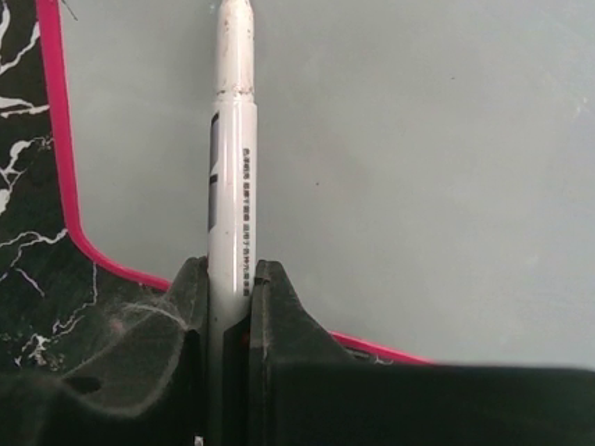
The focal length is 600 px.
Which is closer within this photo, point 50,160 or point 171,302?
point 171,302

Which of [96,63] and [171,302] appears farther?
[96,63]

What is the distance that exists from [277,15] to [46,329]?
7.21 inches

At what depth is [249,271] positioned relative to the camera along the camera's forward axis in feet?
0.406

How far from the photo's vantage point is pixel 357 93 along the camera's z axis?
0.511 ft

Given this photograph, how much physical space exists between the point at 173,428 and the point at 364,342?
0.192 metres

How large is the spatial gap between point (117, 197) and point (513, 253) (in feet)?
0.430

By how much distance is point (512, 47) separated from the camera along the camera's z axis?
138mm

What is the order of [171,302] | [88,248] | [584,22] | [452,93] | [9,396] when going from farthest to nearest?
1. [88,248]
2. [452,93]
3. [584,22]
4. [171,302]
5. [9,396]

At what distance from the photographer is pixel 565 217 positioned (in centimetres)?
17.2

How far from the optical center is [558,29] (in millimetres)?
132

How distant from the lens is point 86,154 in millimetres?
194

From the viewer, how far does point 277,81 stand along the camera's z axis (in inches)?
6.21

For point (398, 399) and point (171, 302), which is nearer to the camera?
point (398, 399)

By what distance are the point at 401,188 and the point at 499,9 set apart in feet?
0.197

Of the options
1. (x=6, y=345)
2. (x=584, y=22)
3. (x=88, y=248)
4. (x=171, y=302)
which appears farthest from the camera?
(x=6, y=345)

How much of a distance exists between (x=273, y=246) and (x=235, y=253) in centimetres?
8.9

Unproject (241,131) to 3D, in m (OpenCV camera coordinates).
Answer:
(-0.012, -0.019, 0.125)

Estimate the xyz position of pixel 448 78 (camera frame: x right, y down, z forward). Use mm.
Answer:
(36, -35, 147)

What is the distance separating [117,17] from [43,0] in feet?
0.066

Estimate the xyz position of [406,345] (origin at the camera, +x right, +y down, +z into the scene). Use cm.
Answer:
(4.2, 4.8, 24.0)

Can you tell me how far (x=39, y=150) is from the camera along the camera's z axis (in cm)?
26.3

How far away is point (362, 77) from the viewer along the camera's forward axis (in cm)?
15.2
